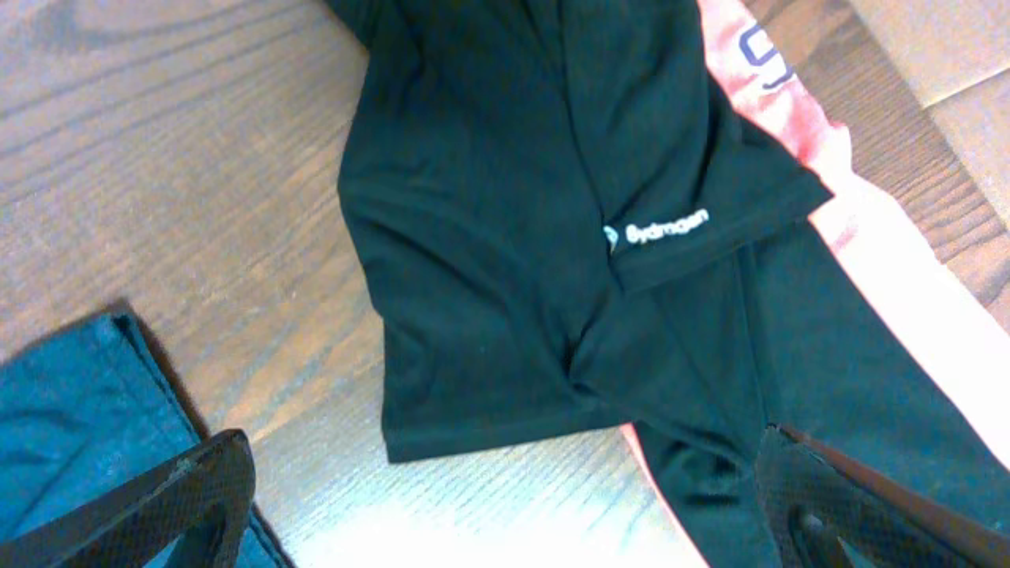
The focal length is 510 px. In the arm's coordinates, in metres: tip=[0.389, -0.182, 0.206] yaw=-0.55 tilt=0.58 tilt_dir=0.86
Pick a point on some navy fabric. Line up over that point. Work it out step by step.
Navy fabric: at (97, 423)
Where the gripper would land: (466, 391)
Gap right in the picture ≈ -0.205 m
Gap up in the picture ≈ -0.017 m
Picture right, in the arm's axes = (cos(yaw), sin(yaw)) = (cos(-0.55), sin(-0.55)) = (0.853, -0.523)
Picture up, in the arm's axes = (-sin(yaw), cos(yaw)) = (0.523, 0.853)
Move = gap right × picture right + gap up × picture up = -0.205 × (0.853, -0.523) + (-0.017) × (0.523, 0.853) = (-0.184, 0.093) m
Target = tip + move = (0.389, -0.182) + (-0.184, 0.093) = (0.205, -0.089) m
Distance to move = √((-0.184)² + 0.093²) = 0.206 m
Lined up already (within 0.02 m)? 0.206 ≥ 0.02, so no
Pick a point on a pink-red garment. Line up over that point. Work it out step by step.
Pink-red garment: at (944, 328)
Where the gripper would land: (466, 391)
Gap right in the picture ≈ 0.314 m
Gap up in the picture ≈ 0.039 m
Picture right, in the arm's axes = (cos(yaw), sin(yaw)) = (cos(-0.55), sin(-0.55)) = (0.853, -0.523)
Picture up, in the arm's axes = (-sin(yaw), cos(yaw)) = (0.523, 0.853)
Move = gap right × picture right + gap up × picture up = 0.314 × (0.853, -0.523) + 0.039 × (0.523, 0.853) = (0.288, -0.131) m
Target = tip + move = (0.389, -0.182) + (0.288, -0.131) = (0.677, -0.313) m
Distance to move = √(0.288² + (-0.131)²) = 0.316 m
Lined up already (within 0.02 m)? 0.316 ≥ 0.02, so no
